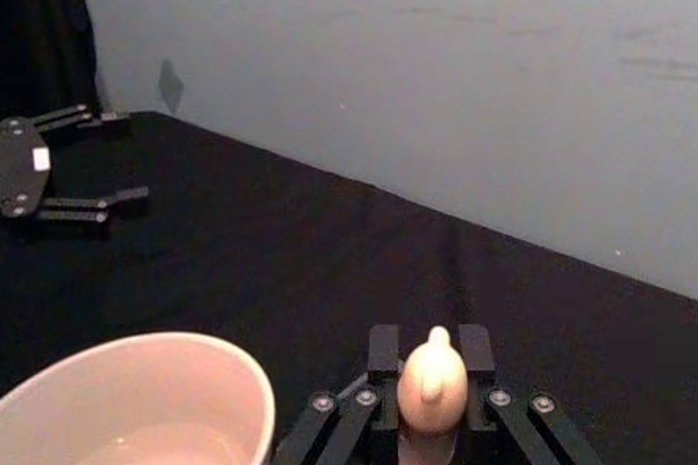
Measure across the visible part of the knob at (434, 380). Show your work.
Real span ≈ 1.6 cm
Opposite edges: (398, 380), (468, 380)
Apparent span = 468 - 398 = 70 px
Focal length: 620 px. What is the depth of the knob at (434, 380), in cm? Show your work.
Distance = focal length * real span / apparent span = 620 * 1.6 / 70 = 14.2 cm
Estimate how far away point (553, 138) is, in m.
0.47
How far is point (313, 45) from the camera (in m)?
0.62
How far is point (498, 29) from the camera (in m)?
0.47
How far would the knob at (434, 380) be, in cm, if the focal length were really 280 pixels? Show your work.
Distance = focal length * real span / apparent span = 280 * 1.6 / 70 = 6.4 cm
